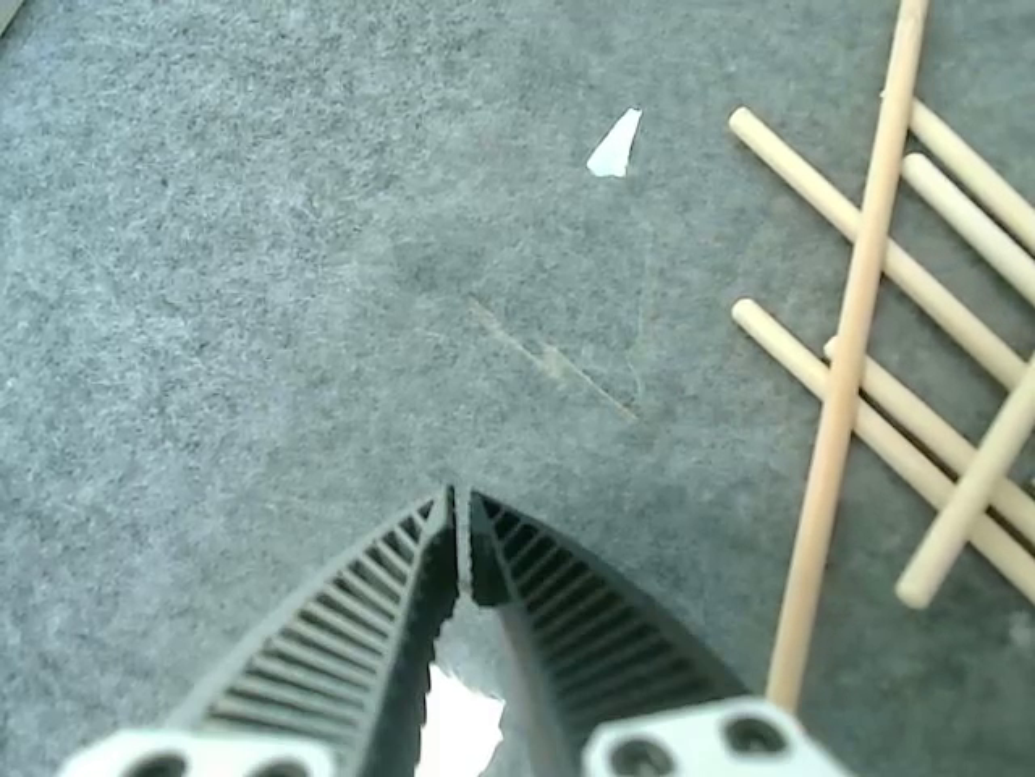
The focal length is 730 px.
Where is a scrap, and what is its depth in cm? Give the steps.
Position in the image: (615, 141)
Endpoints: (604, 176), (619, 117)
Apparent span = √((619 - 604)² + (176 - 117)²) = 61 px
Real span ≈ 1.3 cm
Depth = focal length × real span / apparent span = 730 × 1.3 / 61 = 15.6 cm
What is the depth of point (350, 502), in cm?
14.8
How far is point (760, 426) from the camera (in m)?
0.14
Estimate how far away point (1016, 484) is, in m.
0.13
